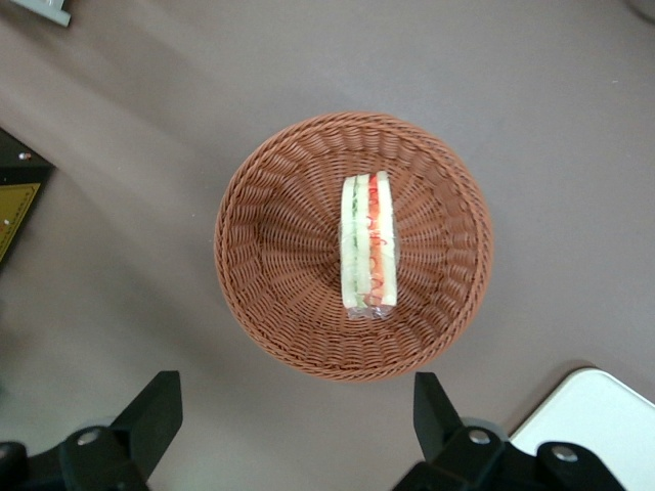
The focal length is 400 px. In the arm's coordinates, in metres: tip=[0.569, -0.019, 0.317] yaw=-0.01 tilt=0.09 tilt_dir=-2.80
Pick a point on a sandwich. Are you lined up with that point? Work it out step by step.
Sandwich: at (368, 246)
Where the gripper would land: (340, 245)
Offset right in the image: about 0.031 m
Offset up in the image: about 0.014 m
Image right, in the arm's axes = (cos(yaw), sin(yaw)) = (cos(-0.01), sin(-0.01)) = (1.000, -0.010)
Image up, in the arm's axes = (-sin(yaw), cos(yaw)) = (0.010, 1.000)
Move = offset right * image right + offset up * image up = 0.031 * (1.000, -0.010) + 0.014 * (0.010, 1.000) = (0.031, 0.014) m
Target = tip + move = (0.569, -0.019) + (0.031, 0.014) = (0.600, -0.005) m
Length of the move = sqrt(0.031^2 + 0.014^2) = 0.034 m
Lined up (within 0.02 m)? 0.034 >= 0.02, so no
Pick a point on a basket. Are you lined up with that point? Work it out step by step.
Basket: at (266, 266)
Where the gripper would land: (340, 245)
Offset right in the image: about -0.090 m
Offset up in the image: about -0.027 m
Image right, in the arm's axes = (cos(yaw), sin(yaw)) = (cos(-0.01), sin(-0.01)) = (1.000, -0.010)
Image up, in the arm's axes = (-sin(yaw), cos(yaw)) = (0.010, 1.000)
Move = offset right * image right + offset up * image up = -0.090 * (1.000, -0.010) + (-0.027) * (0.010, 1.000) = (-0.090, -0.026) m
Target = tip + move = (0.569, -0.019) + (-0.090, -0.026) = (0.479, -0.045) m
Length of the move = sqrt((-0.090)^2 + (-0.026)^2) = 0.094 m
Lined up (within 0.02 m)? 0.094 >= 0.02, so no
